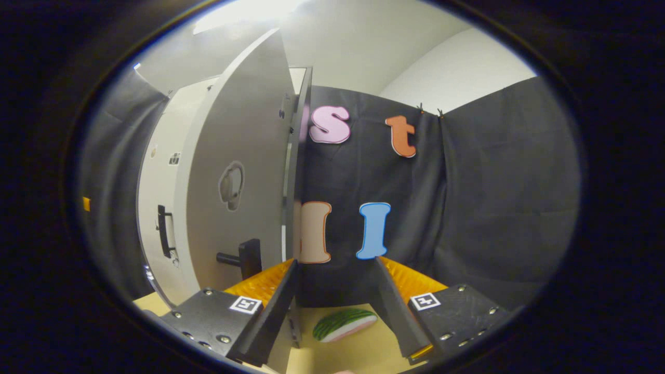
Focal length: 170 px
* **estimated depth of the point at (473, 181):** 0.647 m.
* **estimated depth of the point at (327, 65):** 1.433 m.
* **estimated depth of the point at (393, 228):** 0.768 m.
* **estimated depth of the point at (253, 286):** 0.091 m.
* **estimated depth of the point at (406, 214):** 0.783 m.
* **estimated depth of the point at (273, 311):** 0.068 m.
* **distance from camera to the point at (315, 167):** 0.709 m.
